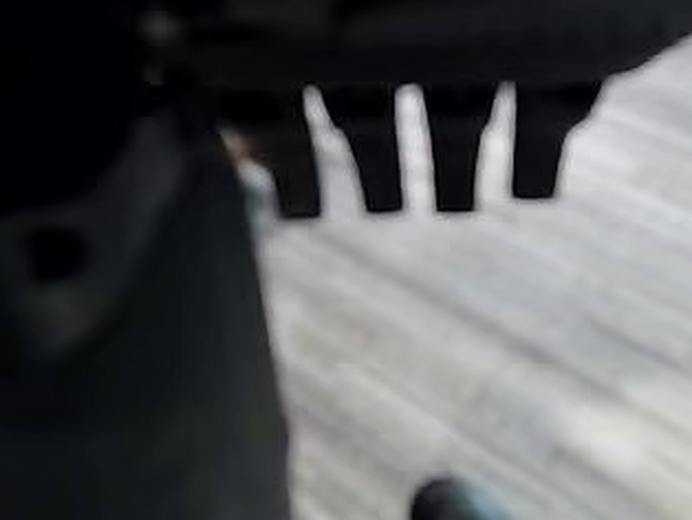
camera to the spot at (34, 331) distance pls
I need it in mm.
Roughly 69 millimeters.
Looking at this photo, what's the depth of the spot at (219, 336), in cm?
Roughly 8.6 centimeters.
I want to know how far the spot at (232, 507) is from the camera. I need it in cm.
Roughly 9.4 centimeters.
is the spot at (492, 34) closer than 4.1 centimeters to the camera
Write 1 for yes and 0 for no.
0
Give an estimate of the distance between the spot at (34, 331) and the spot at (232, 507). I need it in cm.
Roughly 3.8 centimeters.
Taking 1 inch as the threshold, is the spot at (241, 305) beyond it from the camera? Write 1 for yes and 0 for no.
1
